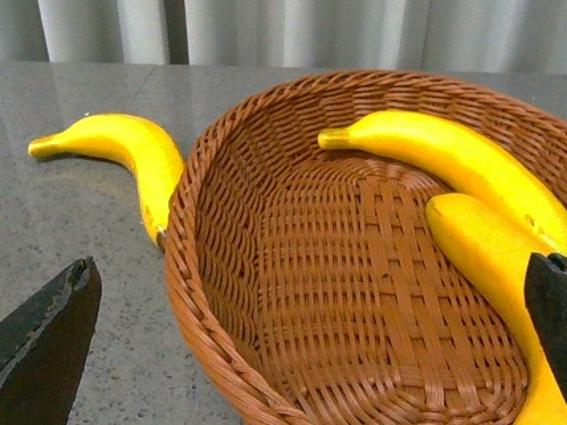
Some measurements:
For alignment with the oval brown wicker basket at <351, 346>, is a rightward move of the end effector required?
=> Yes
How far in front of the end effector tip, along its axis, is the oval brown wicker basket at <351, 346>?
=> 0.104m
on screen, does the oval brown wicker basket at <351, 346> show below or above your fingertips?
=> Below
